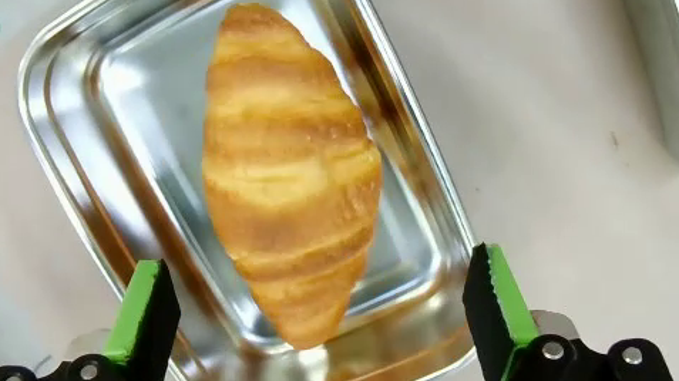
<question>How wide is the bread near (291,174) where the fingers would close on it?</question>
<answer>2.6 in.</answer>
